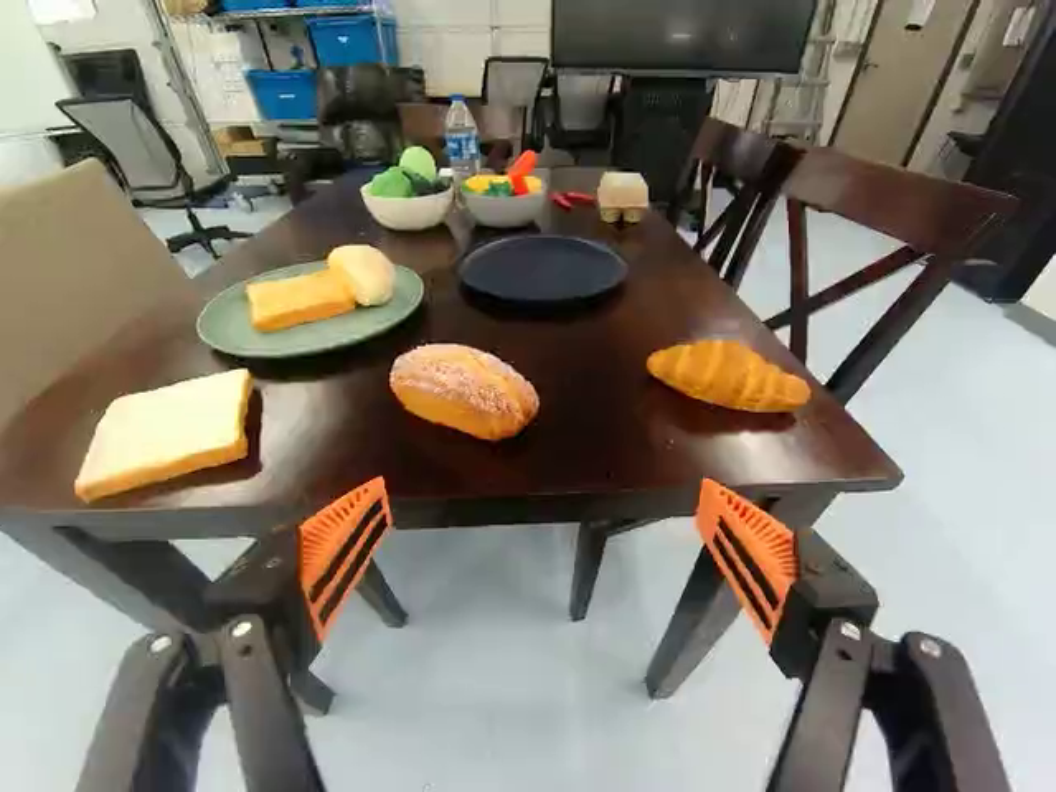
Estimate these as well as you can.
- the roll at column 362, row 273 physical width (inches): 2
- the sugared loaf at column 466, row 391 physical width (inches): 3
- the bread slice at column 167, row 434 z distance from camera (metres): 0.30
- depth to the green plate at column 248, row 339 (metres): 0.43
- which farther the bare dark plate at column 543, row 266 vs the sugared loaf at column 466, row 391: bare dark plate
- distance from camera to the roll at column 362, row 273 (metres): 0.47
